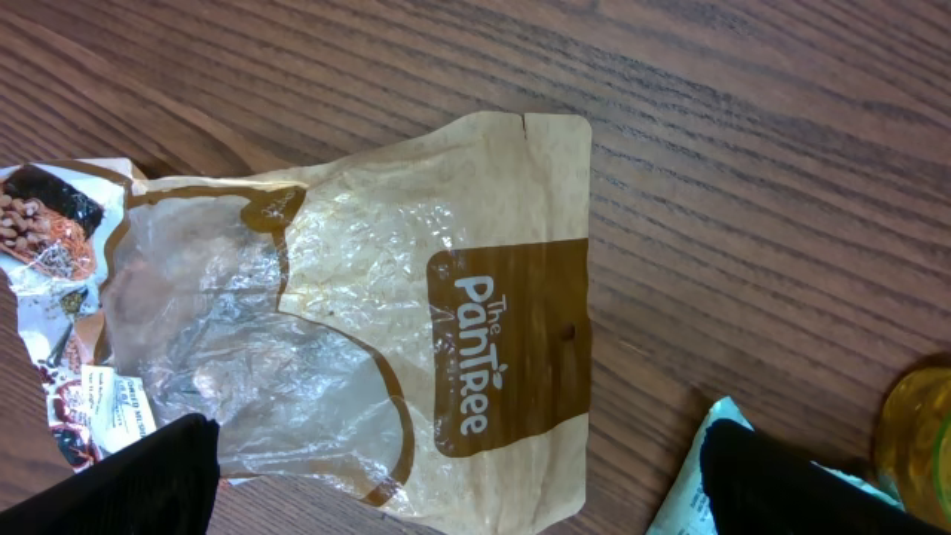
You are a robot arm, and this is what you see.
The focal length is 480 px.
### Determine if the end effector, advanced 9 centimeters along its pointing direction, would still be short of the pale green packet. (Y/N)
N

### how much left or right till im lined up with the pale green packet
right by 7.7 centimeters

